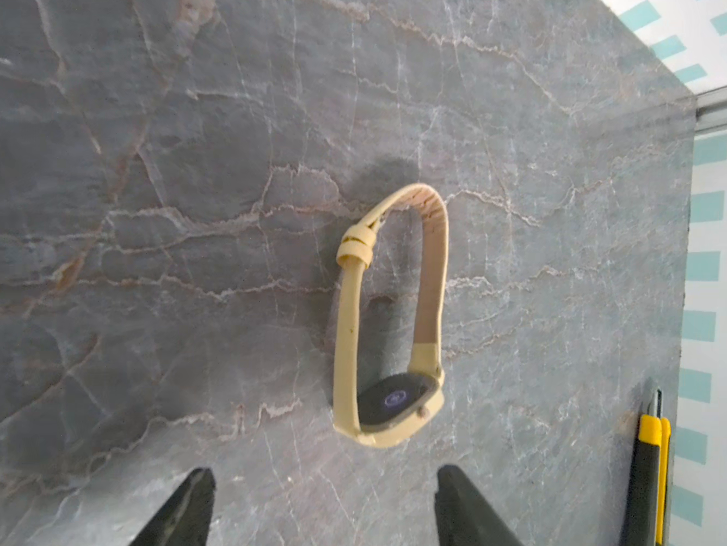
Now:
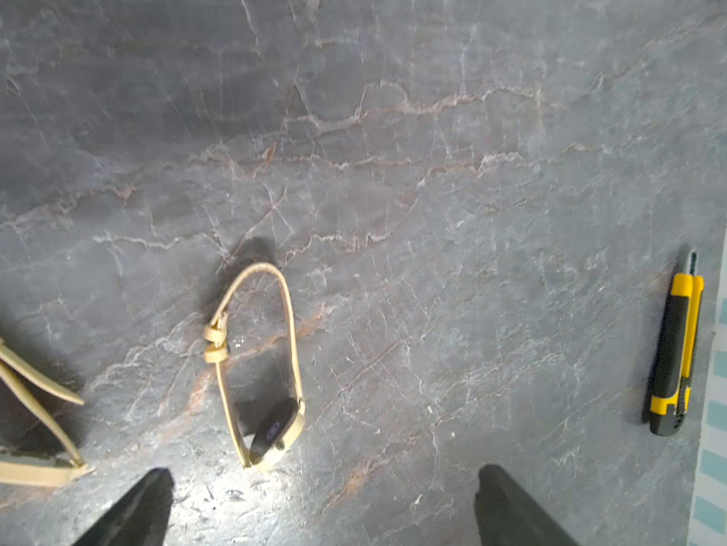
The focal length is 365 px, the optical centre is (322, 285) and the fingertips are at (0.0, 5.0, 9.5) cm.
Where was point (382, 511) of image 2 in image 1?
out of view
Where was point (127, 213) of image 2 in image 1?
out of view
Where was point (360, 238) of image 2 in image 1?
[247, 415]
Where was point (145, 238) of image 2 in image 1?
out of view
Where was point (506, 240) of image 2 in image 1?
[469, 394]
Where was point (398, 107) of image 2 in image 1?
[324, 205]
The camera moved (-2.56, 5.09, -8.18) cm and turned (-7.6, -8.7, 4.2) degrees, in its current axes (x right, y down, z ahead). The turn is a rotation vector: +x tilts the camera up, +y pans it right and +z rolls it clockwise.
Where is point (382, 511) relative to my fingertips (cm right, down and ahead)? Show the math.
In image 1: out of view, so can't triangulate
Depth by eye: about 24.2 cm
Right of the camera: about 3.9 cm
Down from the camera: about 14.1 cm
Offset = (right, down, depth) - fingertips = (3.9, 14.1, 24.2) - (0.0, 5.0, 9.5) = (3.9, 9.1, 14.7) cm
If I closed now, would that point be between the fingertips? no
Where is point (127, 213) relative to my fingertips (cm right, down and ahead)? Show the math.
In image 1: out of view, so can't triangulate
Depth by eye: about 16.6 cm
Right of the camera: about -8.9 cm
Down from the camera: about -3.1 cm
Offset = (right, down, depth) - fingertips = (-8.9, -3.1, 16.6) - (0.0, 5.0, 9.5) = (-8.9, -8.1, 7.1) cm
If I closed now, would that point be between the fingertips? no
